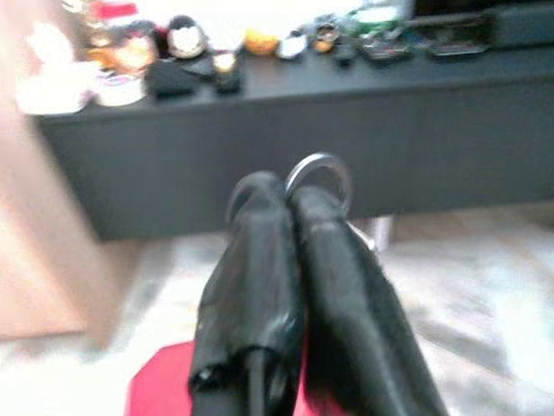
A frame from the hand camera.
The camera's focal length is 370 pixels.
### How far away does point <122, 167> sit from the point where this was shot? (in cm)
81.1

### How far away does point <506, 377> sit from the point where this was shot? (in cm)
82.7

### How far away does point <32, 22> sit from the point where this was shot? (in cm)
77.4

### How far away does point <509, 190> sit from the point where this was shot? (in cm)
91.2

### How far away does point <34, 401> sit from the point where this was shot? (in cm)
85.2

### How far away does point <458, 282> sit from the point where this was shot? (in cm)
102.7

